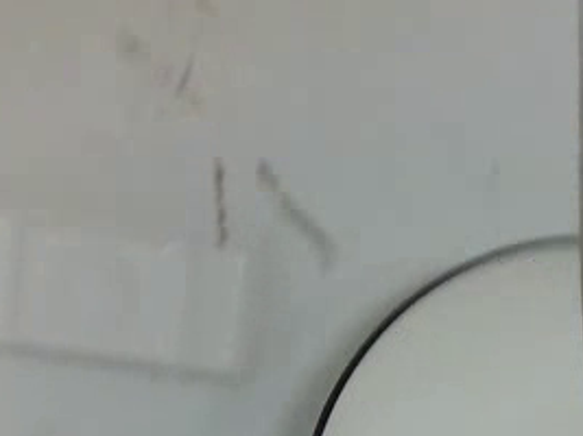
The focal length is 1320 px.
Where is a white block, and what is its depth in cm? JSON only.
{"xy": [160, 304], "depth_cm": 43.7}
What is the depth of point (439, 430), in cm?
43.6
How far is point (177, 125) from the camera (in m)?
0.460
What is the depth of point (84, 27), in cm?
46.5
